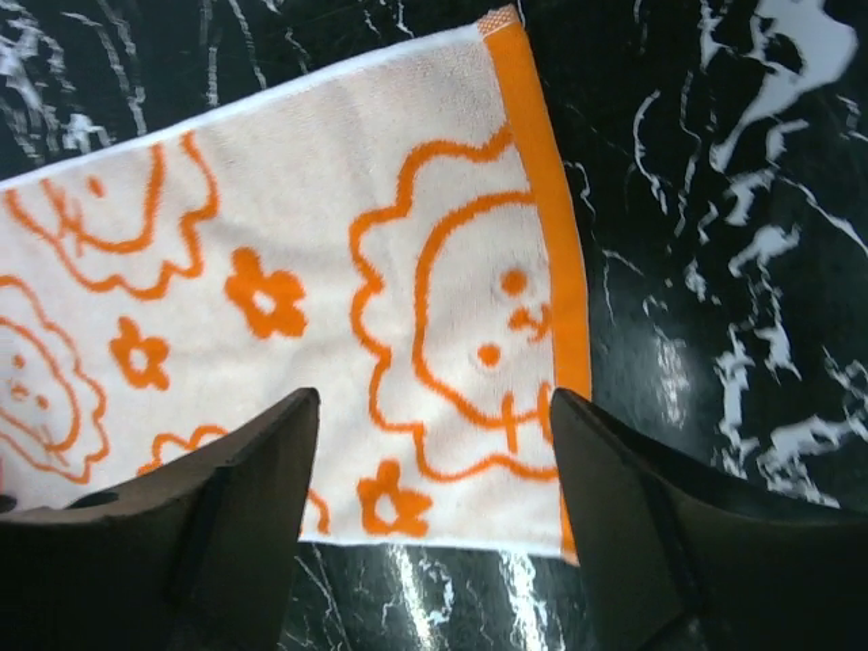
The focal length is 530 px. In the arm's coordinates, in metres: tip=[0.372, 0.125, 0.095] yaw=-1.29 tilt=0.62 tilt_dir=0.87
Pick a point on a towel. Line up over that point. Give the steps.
Towel: at (354, 231)
Going straight down, the gripper lands at: (510, 310)
Gap right in the picture ≈ -0.071 m
Gap up in the picture ≈ 0.029 m
Picture right, in the arm's axes = (cos(yaw), sin(yaw)) = (cos(-1.29), sin(-1.29)) = (0.277, -0.961)
Picture up, in the arm's axes = (-sin(yaw), cos(yaw)) = (0.961, 0.277)
Move = gap right × picture right + gap up × picture up = -0.071 × (0.277, -0.961) + 0.029 × (0.961, 0.277) = (0.008, 0.076) m
New position = tip + move = (0.372, 0.125) + (0.008, 0.076) = (0.380, 0.201) m
Distance to move = √(0.008² + 0.076²) = 0.076 m
Lined up before the move (within 0.02 m)? 0.076 ≥ 0.02, so no
